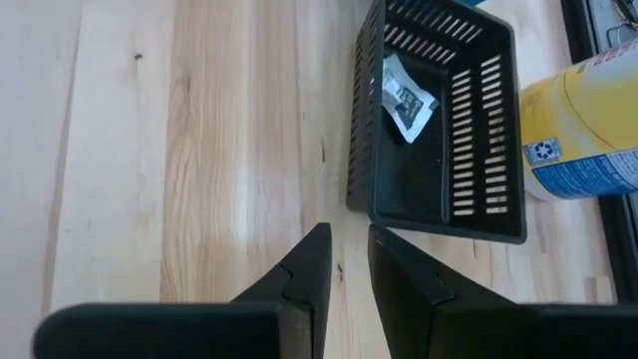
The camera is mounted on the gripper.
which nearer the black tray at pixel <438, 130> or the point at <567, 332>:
The point at <567, 332>.
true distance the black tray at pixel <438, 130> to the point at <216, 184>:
17.2 cm.
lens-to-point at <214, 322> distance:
3.5 cm.
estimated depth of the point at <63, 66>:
16.1 cm.
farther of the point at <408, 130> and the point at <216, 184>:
The point at <408, 130>.
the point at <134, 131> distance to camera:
16.9 cm.
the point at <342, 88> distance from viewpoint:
22.7 cm.
